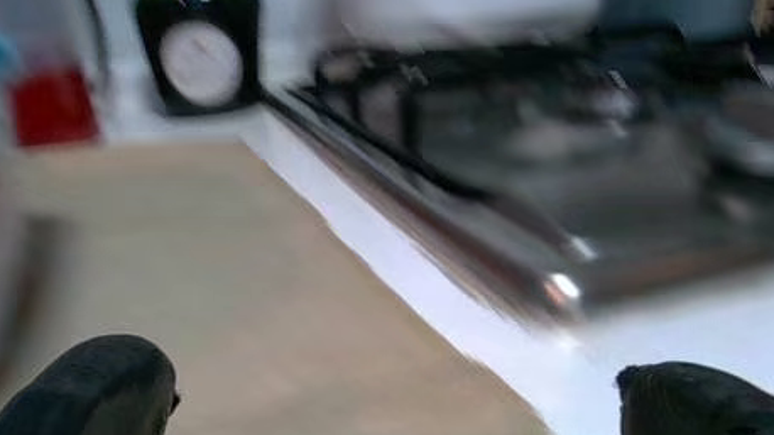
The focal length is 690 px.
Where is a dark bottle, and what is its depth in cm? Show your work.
Pixel: (200, 4)
Edge pixels: (136, 15), (259, 15)
Size in the image = 259 - 136 = 123 px
Real size ≈ 8.9 cm
Distance = focal length * real size / size in the image = 690 * 8.9 / 123 = 49.9 cm
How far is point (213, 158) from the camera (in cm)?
34.4
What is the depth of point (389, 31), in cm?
45.2
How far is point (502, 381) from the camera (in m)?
0.150
